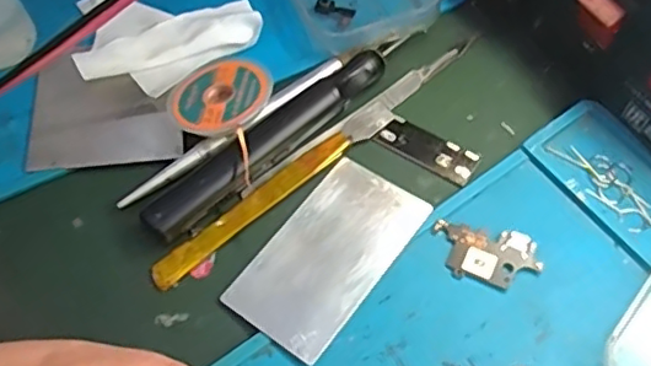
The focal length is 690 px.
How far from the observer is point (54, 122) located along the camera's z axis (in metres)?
0.305

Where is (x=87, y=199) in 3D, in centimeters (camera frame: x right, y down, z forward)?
(-9.9, 0.7, 29.0)

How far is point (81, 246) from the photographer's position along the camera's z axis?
283mm

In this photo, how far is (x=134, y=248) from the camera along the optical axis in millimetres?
278

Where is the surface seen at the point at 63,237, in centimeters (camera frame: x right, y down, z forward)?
(-10.8, 2.2, 28.4)

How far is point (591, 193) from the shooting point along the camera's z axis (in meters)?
0.279

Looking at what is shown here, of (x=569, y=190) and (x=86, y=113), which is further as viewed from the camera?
(x=86, y=113)

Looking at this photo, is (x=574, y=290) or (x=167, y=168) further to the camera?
(x=167, y=168)

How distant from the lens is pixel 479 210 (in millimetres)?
279

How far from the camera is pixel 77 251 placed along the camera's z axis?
28.2 cm

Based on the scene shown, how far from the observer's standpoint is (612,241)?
27.1 centimetres

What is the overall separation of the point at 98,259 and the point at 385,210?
0.117 metres

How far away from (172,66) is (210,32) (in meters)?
0.023

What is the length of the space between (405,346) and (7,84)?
0.187m

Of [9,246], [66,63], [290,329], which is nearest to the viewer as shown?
[290,329]

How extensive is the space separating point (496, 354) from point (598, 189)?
3.25 inches

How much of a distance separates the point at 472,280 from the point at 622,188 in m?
0.075

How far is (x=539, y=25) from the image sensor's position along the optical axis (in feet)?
1.009

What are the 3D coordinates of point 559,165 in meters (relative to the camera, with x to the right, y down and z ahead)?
(0.096, -0.007, 0.286)

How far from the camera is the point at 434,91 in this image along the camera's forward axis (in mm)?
310

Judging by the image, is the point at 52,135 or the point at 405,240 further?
the point at 52,135

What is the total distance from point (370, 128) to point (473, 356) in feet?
0.345

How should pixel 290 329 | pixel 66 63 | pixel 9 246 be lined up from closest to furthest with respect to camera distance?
1. pixel 290 329
2. pixel 9 246
3. pixel 66 63
